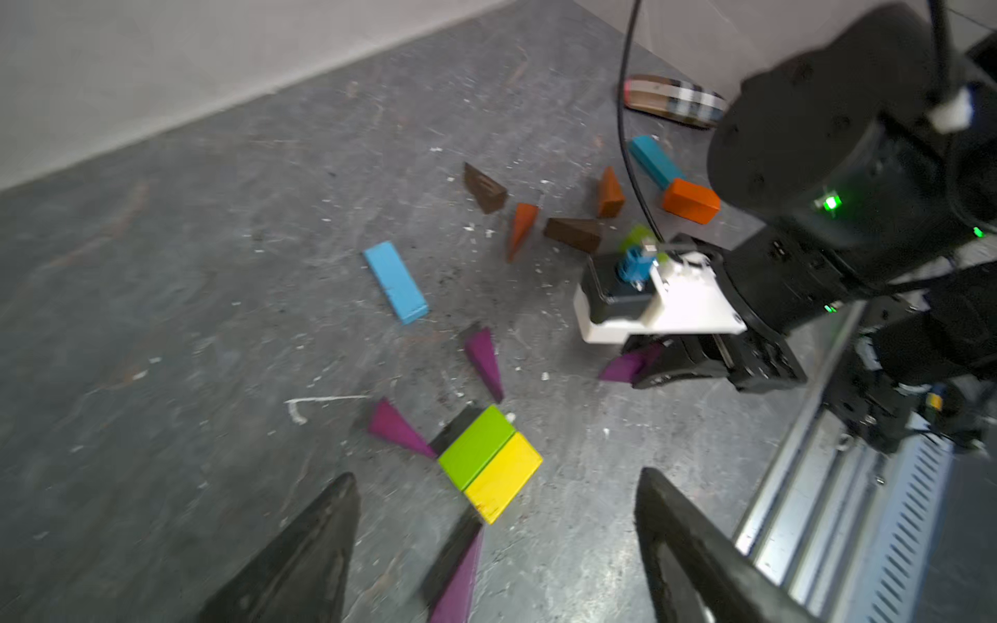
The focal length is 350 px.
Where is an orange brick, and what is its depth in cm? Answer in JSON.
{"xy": [691, 201], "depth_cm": 43.5}
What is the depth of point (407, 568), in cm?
25.9
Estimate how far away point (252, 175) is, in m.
0.404
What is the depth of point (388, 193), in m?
0.416
